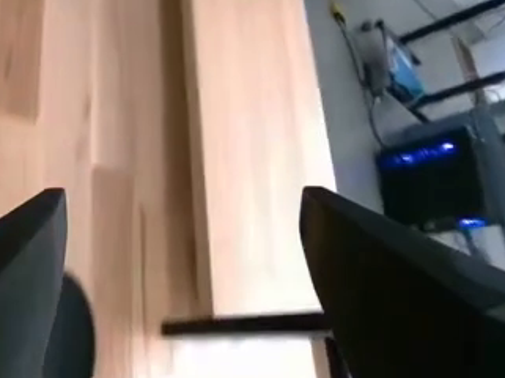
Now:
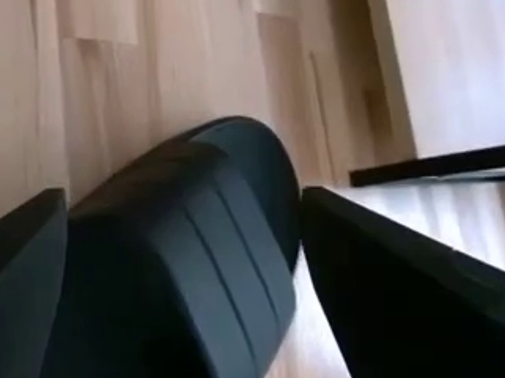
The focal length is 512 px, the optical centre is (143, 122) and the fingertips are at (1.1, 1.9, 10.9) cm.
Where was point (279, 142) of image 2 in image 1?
[87, 302]
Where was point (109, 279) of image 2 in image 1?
out of view
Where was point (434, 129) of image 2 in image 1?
[235, 293]
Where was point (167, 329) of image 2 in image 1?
out of view
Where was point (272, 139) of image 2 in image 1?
[81, 299]
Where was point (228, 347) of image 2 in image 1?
out of view
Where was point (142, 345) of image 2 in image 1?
out of view
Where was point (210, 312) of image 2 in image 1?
out of view
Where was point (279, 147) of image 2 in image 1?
[85, 308]
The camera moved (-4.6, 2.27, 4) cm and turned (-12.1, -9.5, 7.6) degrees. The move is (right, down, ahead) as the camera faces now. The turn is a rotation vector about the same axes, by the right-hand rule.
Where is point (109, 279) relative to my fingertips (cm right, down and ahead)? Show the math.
Match in image 1: out of view, so can't triangulate
Estimated depth ≈ 16.9 cm
Right of the camera = (x - centre x) × depth / focal length = (109 - 143) × 16.9 / 512 = -1.1 cm
Down from the camera = (y - centre y) × depth / focal length = (279 - 122) × 16.9 / 512 = 5.2 cm
From the fingertips = (right, down, depth) - fingertips = (-1.1, 5.2, 16.9) - (1.1, 1.9, 10.9) = (-2.2, 3.3, 6.0) cm
Between the fingers? no
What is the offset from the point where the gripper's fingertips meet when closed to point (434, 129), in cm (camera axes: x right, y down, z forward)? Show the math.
Match in image 1: (235, 293)
Lens distortion: small
Without the rotation = (235, 293) rotated by (12.1, 9.5, -7.6) degrees = (335, 165)
Shift in x = 335 - 434 = -99 px
Pixels from centre = 335 - 143 = 192 px
Depth = (focal length × move right - pixels from centre × move ahead) / shift = (512 × (-4.6) - 192 × 4) / (-99) = (-2355.2 - 768) / (-99) = -3123.2 / (-99) = 31.5 cm
Right of the camera ≈ 18.1 cm
Down from the camera ≈ 0.5 cm
From the fingertips = (right, down, depth) - fingertips = (18.1, 0.5, 31.5) - (1.1, 1.9, 10.9) = (17.0, -1.4, 20.6) cm
Between the fingers? no
